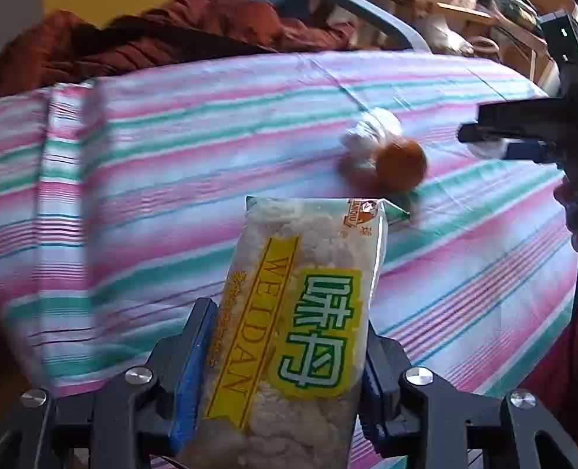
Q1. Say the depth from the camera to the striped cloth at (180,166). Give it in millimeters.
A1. 303 mm

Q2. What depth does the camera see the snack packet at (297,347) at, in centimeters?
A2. 9.5 cm

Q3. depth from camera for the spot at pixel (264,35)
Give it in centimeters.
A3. 54.5 cm

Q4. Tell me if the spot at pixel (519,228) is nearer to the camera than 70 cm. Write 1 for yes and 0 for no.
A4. 1

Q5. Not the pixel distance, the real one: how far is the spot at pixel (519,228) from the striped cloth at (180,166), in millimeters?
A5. 339 mm

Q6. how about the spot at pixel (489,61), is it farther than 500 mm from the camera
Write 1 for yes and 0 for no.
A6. 1

